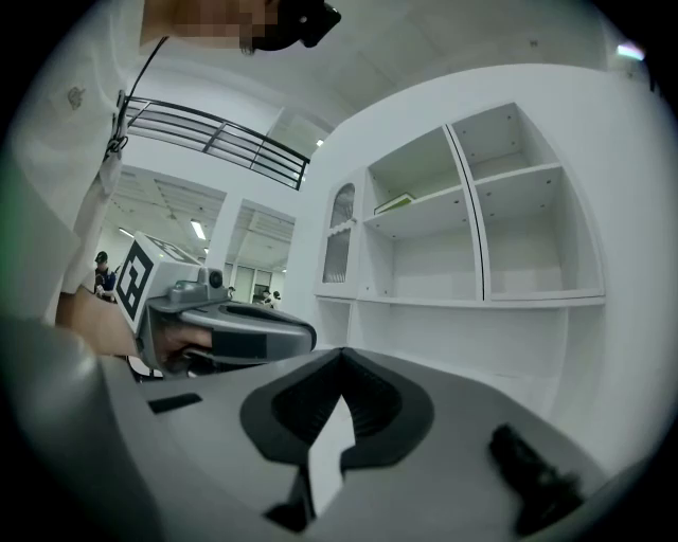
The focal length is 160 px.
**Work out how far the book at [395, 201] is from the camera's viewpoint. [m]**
~0.518 m

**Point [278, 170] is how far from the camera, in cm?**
~232.8 cm

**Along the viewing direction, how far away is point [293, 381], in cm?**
~6.4 cm

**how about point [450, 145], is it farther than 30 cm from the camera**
Yes

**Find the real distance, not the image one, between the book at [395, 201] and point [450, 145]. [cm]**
~28.1 cm

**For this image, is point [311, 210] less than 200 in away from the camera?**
Yes

